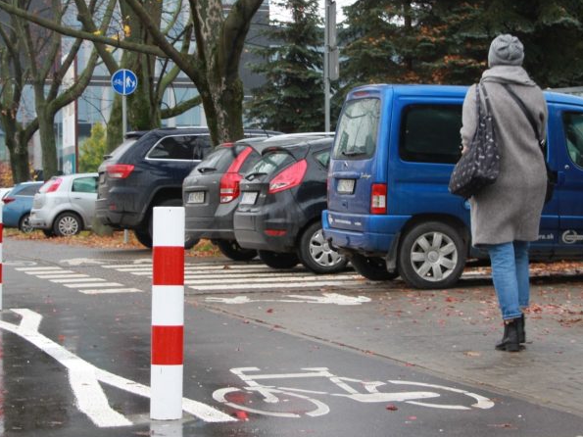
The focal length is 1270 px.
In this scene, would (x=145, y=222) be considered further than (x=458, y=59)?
No

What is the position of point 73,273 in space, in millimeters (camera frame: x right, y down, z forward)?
(-2840, 723, 16574)

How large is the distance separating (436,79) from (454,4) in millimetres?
2723

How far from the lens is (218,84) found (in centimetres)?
2245

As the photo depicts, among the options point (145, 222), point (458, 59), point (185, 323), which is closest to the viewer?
point (185, 323)

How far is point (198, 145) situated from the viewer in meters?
21.9

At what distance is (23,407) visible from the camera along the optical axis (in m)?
6.46

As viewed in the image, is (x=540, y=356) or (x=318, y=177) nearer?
(x=540, y=356)

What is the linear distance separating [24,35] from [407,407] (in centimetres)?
3513

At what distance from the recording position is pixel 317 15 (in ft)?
142

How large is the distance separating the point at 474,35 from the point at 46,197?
50.7ft

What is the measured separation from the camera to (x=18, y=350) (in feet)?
28.7

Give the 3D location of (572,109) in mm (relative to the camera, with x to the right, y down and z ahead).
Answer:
(3033, -1178, 13701)

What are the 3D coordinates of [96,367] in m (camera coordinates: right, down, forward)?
(-1.20, 0.92, 7.84)

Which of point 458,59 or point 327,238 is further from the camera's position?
point 458,59

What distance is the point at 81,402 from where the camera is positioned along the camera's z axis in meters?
6.60

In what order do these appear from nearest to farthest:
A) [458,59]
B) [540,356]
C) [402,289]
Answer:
[540,356], [402,289], [458,59]

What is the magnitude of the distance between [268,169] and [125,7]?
51.5ft

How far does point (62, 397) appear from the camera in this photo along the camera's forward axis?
266 inches

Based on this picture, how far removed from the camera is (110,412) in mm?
6289

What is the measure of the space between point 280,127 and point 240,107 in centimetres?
2125

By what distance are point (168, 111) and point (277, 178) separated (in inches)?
705

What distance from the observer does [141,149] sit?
68.4 feet
